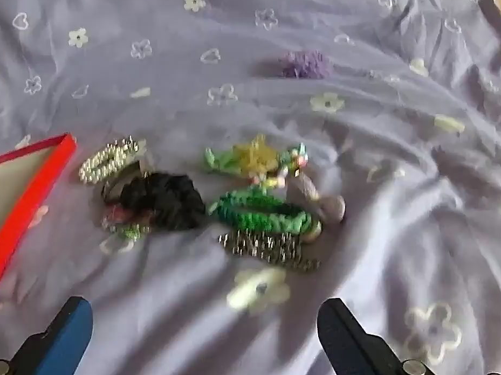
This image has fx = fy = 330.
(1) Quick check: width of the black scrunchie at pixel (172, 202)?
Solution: The black scrunchie at pixel (172, 202) has a width of 7.8 cm.
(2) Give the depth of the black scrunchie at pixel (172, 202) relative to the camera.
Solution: The depth of the black scrunchie at pixel (172, 202) is 27.6 cm.
